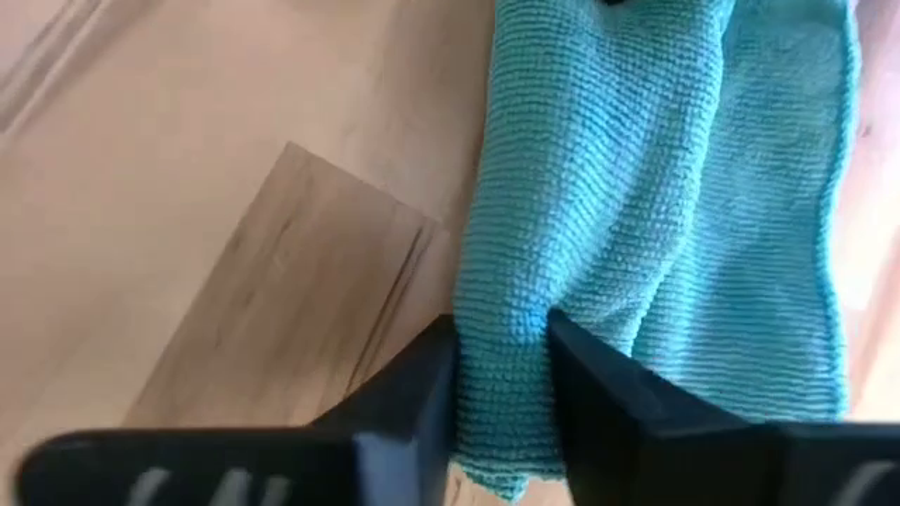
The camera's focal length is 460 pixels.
### Is the teal towel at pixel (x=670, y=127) left or right of the gripper, and by how much?
0.042m to the right

### Need depth of the teal towel from the camera.
0.110m

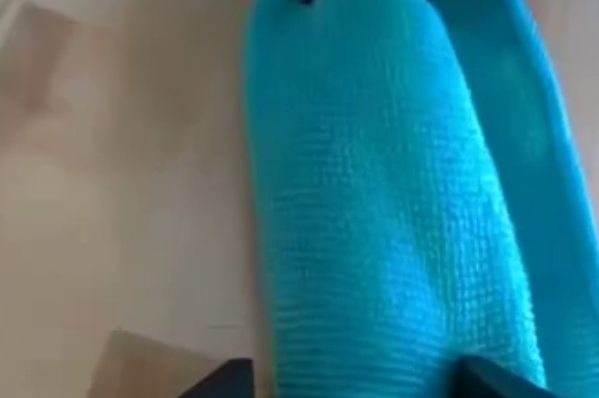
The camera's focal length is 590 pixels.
### Is the teal towel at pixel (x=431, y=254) left or right of the gripper, and by how much?
0.014m to the right

### Need depth of the teal towel from the camera.
0.110m

